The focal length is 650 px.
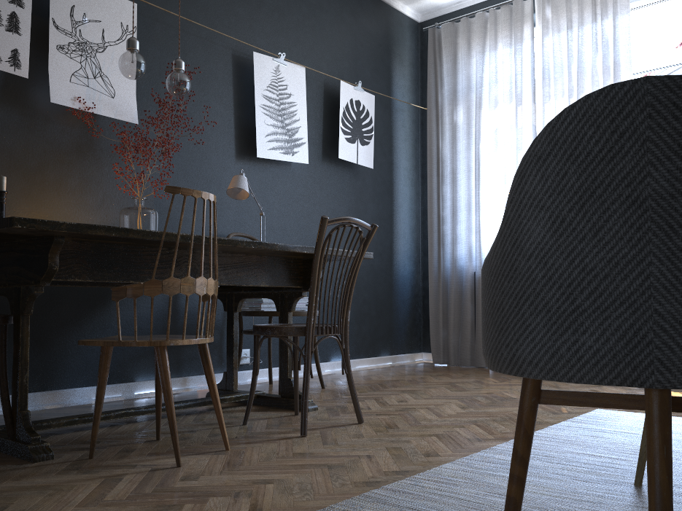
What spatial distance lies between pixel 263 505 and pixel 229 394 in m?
1.54

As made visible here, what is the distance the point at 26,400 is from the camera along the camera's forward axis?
2.11 metres

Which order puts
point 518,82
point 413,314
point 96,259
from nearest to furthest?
1. point 96,259
2. point 518,82
3. point 413,314

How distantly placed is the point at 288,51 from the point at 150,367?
7.54 ft

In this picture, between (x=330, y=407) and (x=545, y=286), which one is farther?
(x=330, y=407)

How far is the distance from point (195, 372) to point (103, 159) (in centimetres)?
128

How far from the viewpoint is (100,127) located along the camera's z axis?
3353 mm

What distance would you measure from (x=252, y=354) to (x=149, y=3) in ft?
6.84

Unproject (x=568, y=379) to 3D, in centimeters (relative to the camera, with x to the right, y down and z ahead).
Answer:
(37, 20, 103)

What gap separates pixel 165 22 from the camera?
369 cm

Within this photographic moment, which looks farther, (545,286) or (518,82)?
(518,82)

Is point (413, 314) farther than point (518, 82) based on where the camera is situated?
Yes

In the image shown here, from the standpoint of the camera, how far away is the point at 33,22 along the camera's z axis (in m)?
3.13

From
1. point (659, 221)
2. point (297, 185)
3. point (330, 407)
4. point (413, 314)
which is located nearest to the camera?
point (659, 221)

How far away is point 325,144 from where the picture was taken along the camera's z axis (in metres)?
4.68

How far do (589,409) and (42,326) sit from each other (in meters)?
2.58

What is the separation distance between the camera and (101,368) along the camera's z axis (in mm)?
2048

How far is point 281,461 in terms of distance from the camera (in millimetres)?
1981

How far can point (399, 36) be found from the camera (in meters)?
5.46

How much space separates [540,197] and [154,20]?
3154mm

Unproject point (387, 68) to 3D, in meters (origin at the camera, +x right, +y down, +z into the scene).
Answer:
(0.38, -1.52, 5.30)

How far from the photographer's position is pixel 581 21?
14.9 ft

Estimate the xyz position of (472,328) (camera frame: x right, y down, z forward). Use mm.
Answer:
(1024, 569, 5010)
